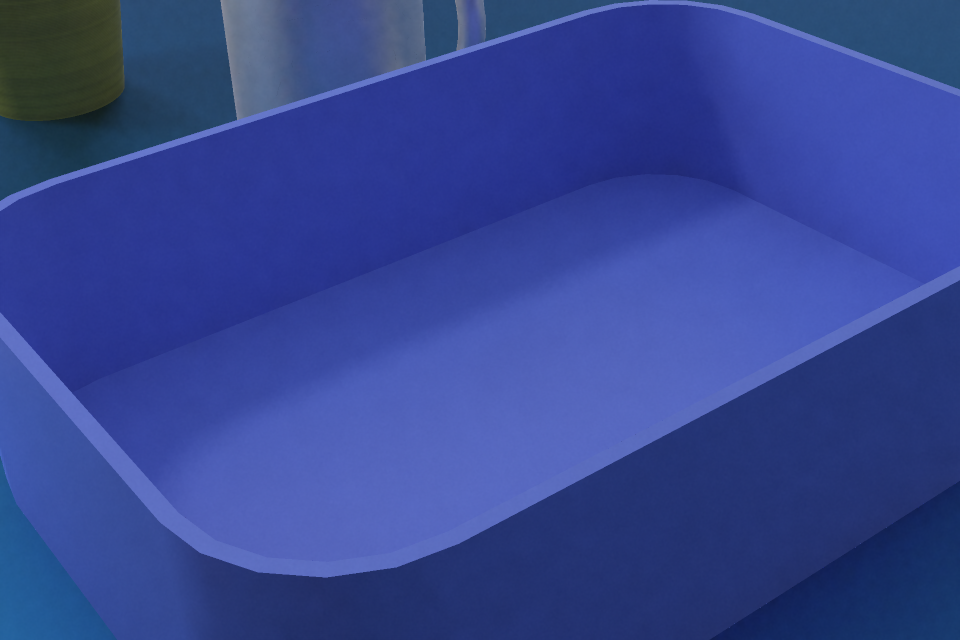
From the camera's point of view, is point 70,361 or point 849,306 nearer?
point 70,361

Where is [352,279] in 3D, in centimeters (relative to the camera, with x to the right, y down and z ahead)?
(-4.2, -1.3, 46.6)

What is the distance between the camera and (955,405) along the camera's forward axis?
0.355 meters

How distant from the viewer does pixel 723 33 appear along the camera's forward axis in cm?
48.4

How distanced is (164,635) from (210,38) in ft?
1.372

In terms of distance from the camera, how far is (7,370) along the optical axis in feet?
1.081

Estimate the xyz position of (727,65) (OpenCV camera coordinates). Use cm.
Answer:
(8.5, -8.8, 48.8)

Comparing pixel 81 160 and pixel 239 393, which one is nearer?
pixel 239 393

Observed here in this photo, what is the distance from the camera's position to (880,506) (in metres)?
0.353

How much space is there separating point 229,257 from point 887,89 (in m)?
0.208

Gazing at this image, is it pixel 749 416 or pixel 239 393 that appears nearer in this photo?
pixel 749 416

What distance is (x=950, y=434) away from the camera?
360mm

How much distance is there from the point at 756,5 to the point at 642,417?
0.337 metres

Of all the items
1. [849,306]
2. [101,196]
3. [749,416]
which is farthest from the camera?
[849,306]

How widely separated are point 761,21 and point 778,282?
0.088 m

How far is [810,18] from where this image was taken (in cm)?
65.5

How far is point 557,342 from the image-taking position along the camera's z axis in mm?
431

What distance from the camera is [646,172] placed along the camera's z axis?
1.713 ft

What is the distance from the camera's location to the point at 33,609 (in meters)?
0.346

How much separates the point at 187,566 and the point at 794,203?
28.7 cm

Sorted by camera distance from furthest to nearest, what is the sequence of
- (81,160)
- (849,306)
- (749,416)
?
(81,160) > (849,306) > (749,416)

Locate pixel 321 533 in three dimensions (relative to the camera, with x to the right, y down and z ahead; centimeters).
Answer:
(-4.0, 5.4, 36.1)

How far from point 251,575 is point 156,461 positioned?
14.1cm
